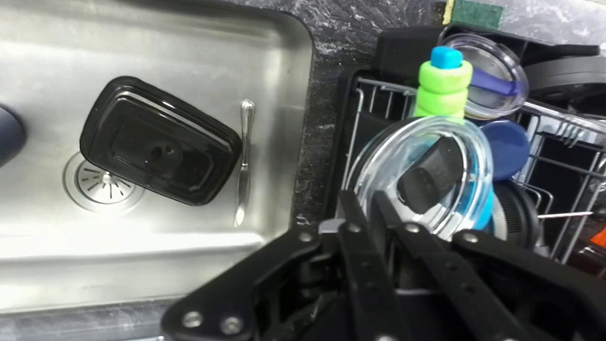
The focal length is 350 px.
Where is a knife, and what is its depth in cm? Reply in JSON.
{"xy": [244, 160], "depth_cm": 60.1}
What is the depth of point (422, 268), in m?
0.103
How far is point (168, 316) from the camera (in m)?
0.083
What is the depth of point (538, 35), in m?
0.519
